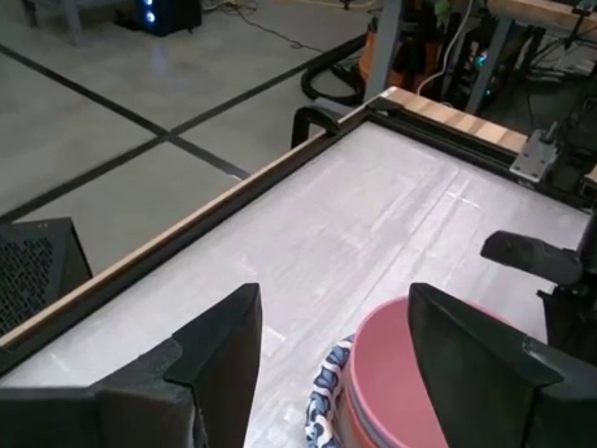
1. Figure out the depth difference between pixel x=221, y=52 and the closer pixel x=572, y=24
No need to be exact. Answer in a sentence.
The gap is 193 cm.
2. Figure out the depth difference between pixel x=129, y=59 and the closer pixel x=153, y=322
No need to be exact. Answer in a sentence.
The gap is 297 cm.
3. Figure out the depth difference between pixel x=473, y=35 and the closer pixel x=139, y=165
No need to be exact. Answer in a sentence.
The gap is 70 cm.
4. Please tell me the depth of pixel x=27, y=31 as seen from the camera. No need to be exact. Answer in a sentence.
It's about 374 cm away.
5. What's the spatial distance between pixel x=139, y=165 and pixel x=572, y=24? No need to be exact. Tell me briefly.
Somewhere around 218 cm.
